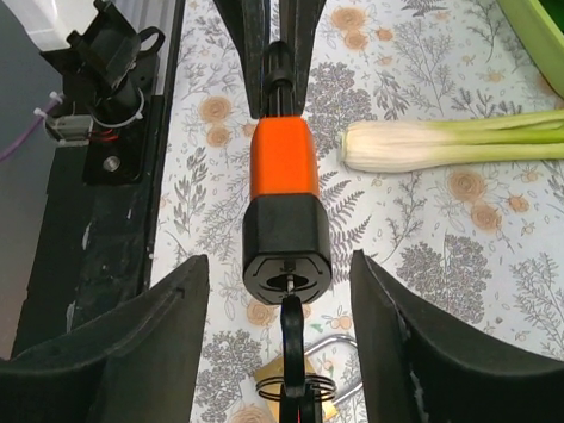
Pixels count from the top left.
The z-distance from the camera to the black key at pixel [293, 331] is 11.3 centimeters.
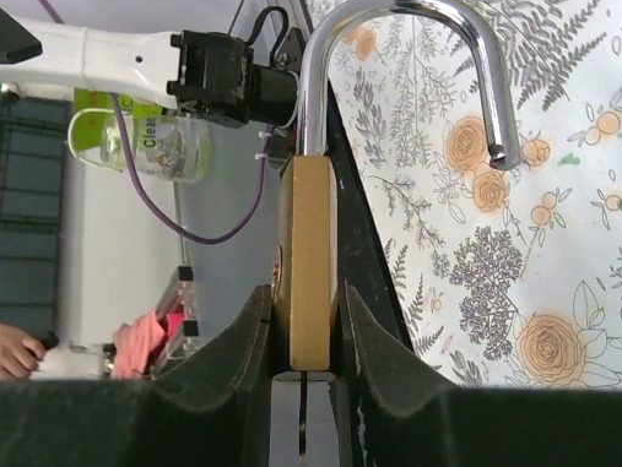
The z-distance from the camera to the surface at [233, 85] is 47.8 centimeters.
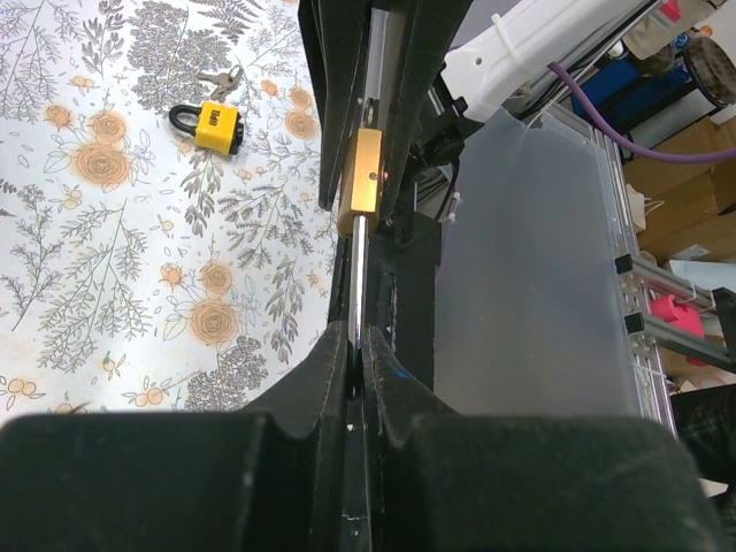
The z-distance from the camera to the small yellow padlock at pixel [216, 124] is 43.7 centimeters.
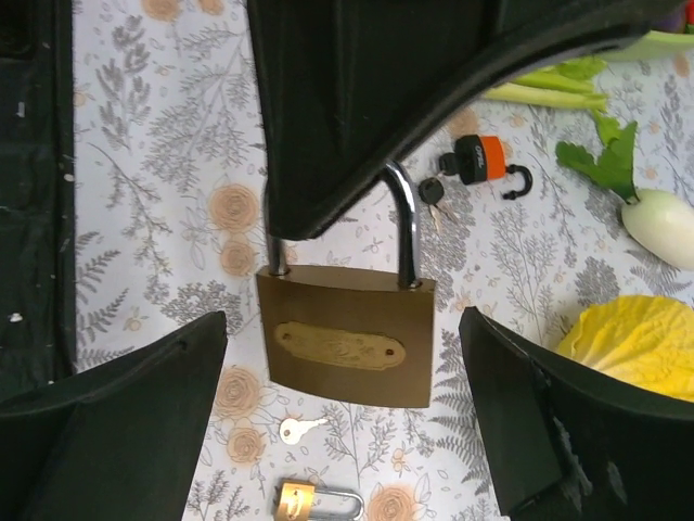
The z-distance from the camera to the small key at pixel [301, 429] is 34.7 centimeters.
